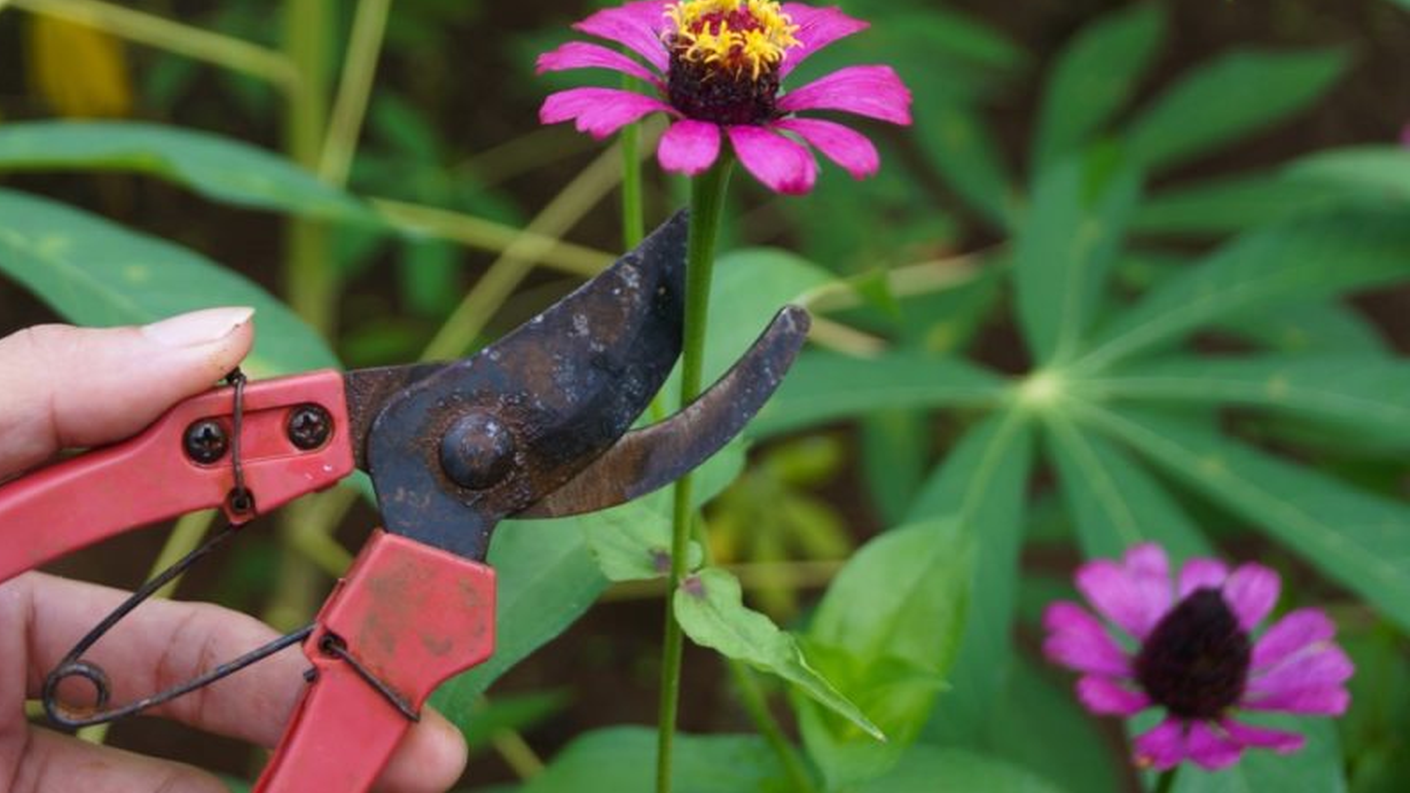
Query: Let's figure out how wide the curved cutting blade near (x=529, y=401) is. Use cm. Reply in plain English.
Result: Somewhere near 2.2cm.
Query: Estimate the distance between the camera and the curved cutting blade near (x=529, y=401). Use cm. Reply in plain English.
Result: I'd say 38.0cm.
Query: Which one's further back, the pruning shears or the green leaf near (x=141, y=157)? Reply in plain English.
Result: That's the green leaf.
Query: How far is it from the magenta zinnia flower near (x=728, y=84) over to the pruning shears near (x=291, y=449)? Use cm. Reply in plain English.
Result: approx 8.4cm
